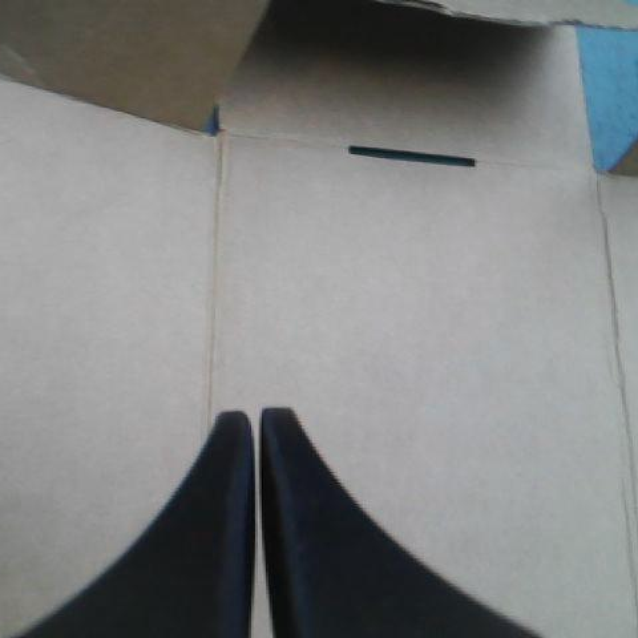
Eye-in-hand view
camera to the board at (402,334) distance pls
~10.7 inches
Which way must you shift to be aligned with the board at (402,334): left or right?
Right
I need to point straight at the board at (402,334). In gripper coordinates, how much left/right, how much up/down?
2.5 inches right, 1.7 inches down
